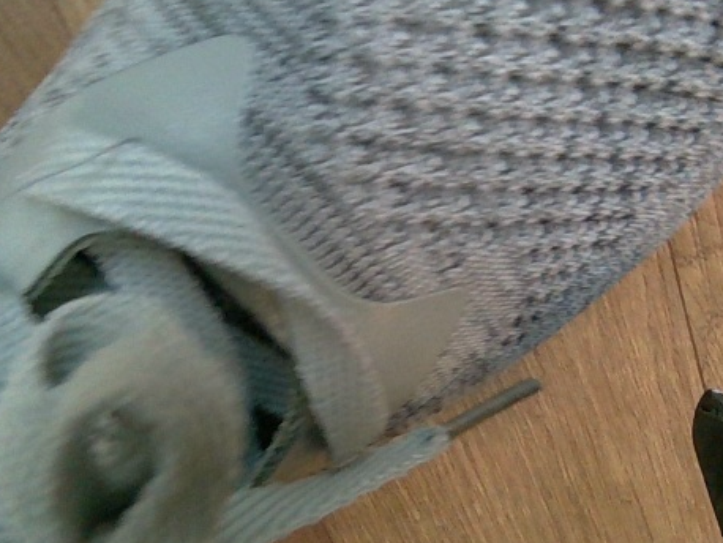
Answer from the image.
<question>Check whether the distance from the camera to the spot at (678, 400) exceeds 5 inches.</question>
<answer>Yes</answer>
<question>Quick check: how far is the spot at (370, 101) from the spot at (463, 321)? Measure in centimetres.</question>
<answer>3.2 centimetres</answer>
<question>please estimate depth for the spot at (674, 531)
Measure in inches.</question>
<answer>6.4 inches</answer>
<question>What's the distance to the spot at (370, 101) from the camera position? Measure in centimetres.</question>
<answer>6.8 centimetres</answer>
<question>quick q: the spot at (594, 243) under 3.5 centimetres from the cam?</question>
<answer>No</answer>
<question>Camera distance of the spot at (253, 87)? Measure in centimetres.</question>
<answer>6.7 centimetres</answer>
